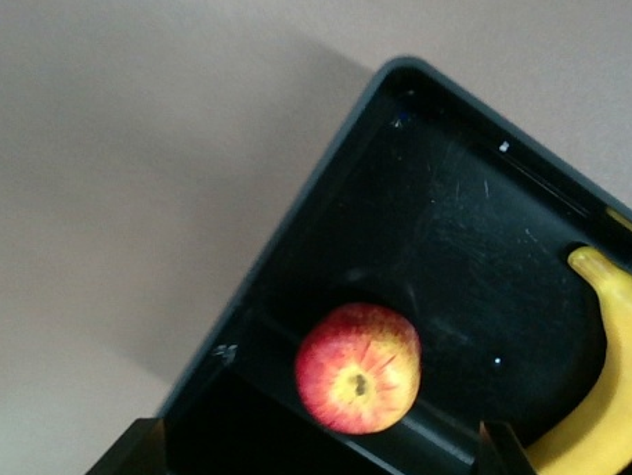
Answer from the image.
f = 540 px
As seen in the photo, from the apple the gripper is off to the left.
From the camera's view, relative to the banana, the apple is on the left.
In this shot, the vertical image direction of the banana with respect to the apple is down.
